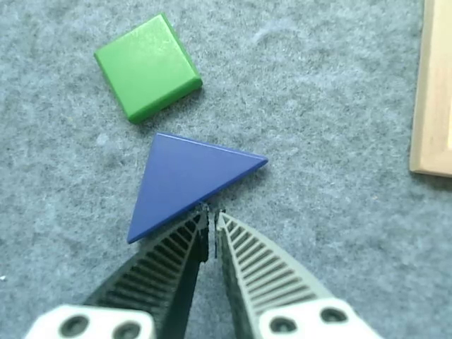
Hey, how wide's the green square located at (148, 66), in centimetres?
Approximately 3.5 cm.
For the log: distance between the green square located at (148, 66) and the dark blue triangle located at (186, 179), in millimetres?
Somewhere around 51 mm.
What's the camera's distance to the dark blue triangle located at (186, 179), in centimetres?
Looks like 12.7 cm.
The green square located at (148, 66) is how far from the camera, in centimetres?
I'd estimate 13.4 cm.
